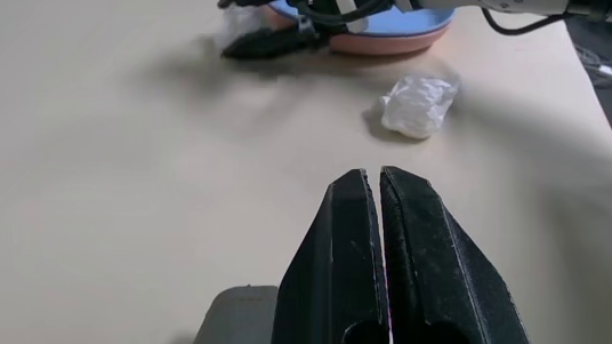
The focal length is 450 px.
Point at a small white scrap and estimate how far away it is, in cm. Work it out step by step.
Pixel: (417, 103)
Edge pixels: (381, 107), (449, 107)
Span in the image = 449 - 381 = 68 px
Physical span ~ 4.6 cm
Depth = focal length * physical span / span in the image = 450 * 4.6 / 68 = 30.4 cm
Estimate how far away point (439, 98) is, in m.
0.301
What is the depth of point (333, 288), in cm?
6.1
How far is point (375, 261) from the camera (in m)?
0.066
